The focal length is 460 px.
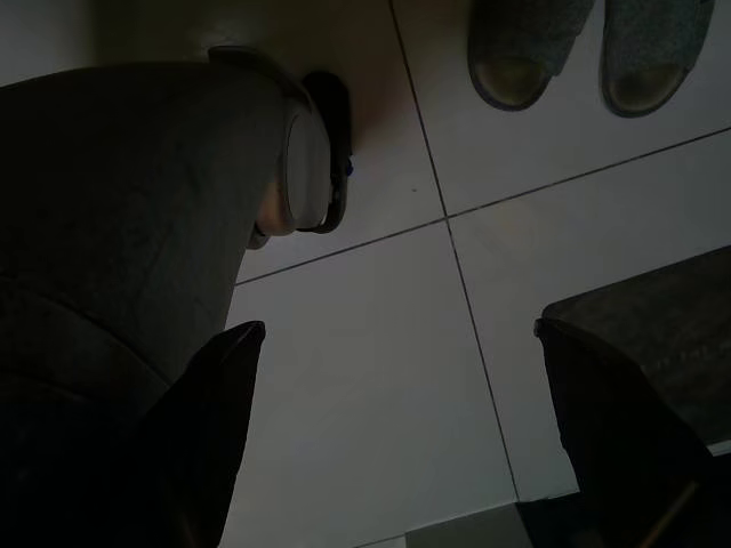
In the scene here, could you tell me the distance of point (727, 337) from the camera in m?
0.602

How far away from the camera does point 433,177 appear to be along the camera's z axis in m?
0.551

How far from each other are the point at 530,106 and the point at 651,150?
15.0 centimetres

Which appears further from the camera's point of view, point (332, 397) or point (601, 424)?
point (332, 397)

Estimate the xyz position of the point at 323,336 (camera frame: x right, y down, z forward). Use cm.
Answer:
(-5.7, 9.5, 63.0)

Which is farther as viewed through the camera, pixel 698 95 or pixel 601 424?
pixel 698 95

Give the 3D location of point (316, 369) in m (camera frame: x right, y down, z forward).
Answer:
(-0.068, 0.144, 0.647)

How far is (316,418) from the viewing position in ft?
2.222

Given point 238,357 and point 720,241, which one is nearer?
point 238,357

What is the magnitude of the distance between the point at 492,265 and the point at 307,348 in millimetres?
270

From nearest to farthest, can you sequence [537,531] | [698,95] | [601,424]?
[601,424]
[698,95]
[537,531]

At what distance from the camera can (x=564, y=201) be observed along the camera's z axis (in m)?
0.552

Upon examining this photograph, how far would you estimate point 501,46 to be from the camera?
0.472 metres

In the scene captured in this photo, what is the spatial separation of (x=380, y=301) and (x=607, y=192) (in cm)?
30.5

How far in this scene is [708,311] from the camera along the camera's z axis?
1.929 ft

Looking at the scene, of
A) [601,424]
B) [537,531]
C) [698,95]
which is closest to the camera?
[601,424]

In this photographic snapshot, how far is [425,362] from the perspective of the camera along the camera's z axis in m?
0.642

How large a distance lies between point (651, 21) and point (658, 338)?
1.262ft

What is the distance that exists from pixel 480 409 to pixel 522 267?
0.225m

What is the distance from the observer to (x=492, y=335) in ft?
2.042

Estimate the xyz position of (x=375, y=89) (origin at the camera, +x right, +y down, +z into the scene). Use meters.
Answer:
(0.011, -0.199, 0.520)

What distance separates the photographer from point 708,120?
508mm

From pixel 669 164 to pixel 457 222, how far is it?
0.248m
